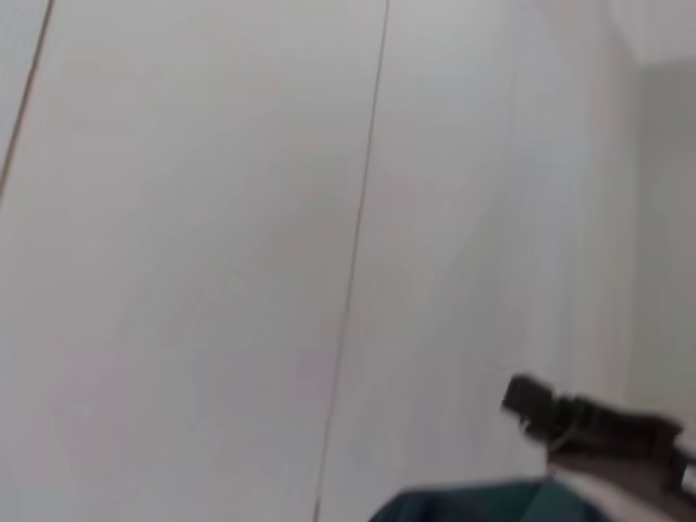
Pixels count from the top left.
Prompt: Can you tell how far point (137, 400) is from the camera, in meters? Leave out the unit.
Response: 0.516

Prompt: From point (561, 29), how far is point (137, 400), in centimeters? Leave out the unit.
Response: 109.7

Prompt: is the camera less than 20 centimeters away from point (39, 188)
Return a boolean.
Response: False

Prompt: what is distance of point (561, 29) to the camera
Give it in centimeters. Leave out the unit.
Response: 127.0

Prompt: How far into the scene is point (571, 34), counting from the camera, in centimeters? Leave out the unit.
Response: 131.4

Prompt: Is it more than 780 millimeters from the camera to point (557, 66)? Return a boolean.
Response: True

